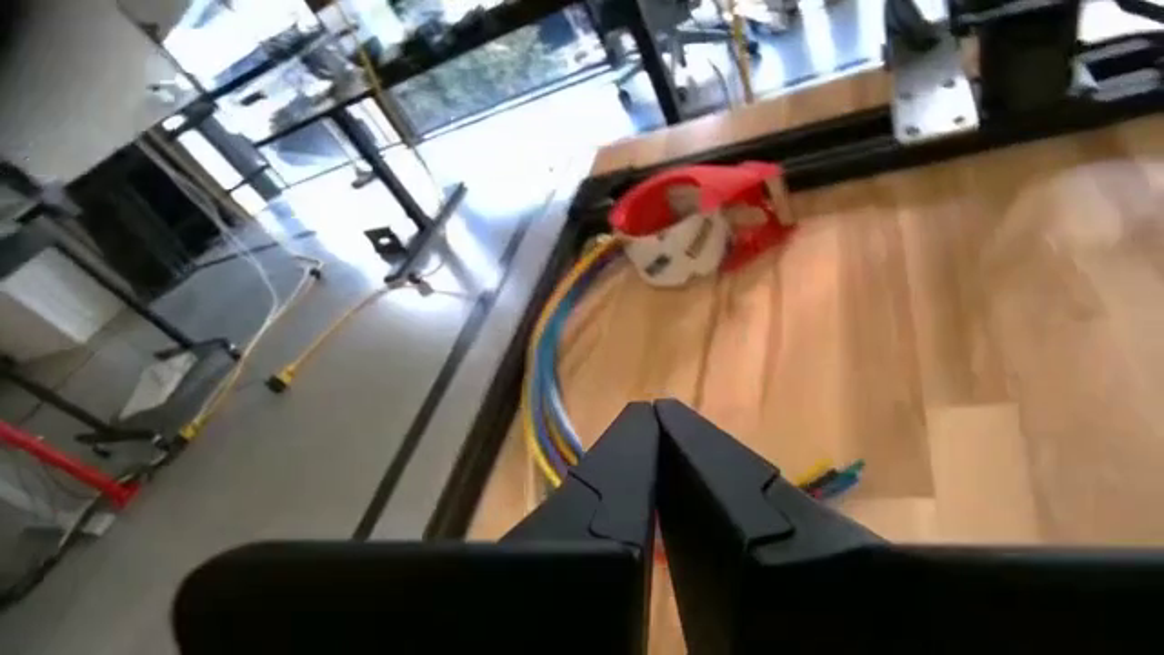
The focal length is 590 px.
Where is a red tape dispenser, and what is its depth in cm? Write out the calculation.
Position in the image: (701, 217)
Endpoints: (625, 242), (785, 194)
Apparent span = sqrt((785 - 625)^2 + (242 - 194)^2) = 167 px
True span: about 12.3 cm
Depth = focal length * true span / apparent span = 590 * 12.3 / 167 = 43.5 cm
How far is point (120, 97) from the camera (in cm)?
333.9
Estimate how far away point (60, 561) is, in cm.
226.6
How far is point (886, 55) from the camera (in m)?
0.528
